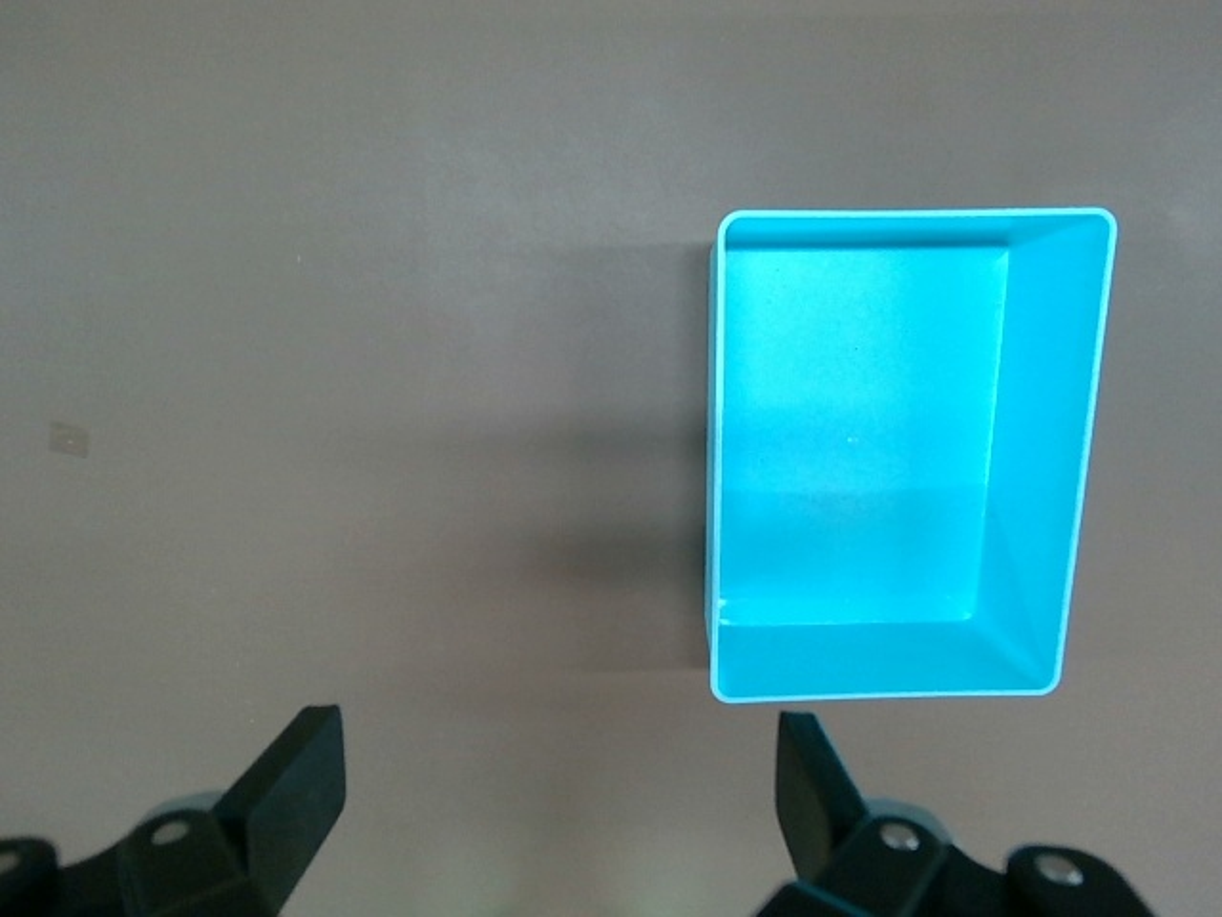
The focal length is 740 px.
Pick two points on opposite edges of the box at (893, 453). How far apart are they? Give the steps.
Actual size ≈ 24.5 cm
Edges: (708, 451), (1086, 457)
Apparent size = √((1086 - 708)² + (457 - 451)²) = 378 px
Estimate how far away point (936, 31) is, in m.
0.509
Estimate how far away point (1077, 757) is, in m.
0.623
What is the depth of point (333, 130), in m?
0.516
